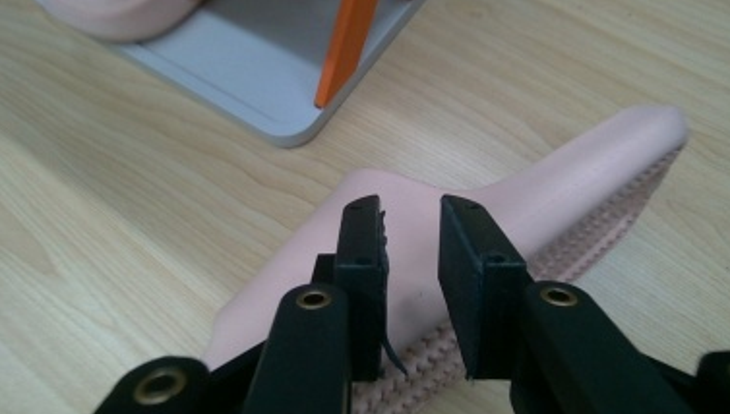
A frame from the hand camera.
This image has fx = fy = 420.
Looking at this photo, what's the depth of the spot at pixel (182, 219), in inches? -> Looks like 9.7in.
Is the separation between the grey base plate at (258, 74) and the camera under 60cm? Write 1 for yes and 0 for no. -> 1
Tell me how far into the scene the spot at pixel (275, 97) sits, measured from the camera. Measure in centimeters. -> 26.1cm, roughly.
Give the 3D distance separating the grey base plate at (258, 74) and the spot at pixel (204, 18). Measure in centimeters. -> I get 6.6cm.
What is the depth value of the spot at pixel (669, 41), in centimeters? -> 28.4cm.
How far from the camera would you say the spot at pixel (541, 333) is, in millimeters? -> About 62mm.
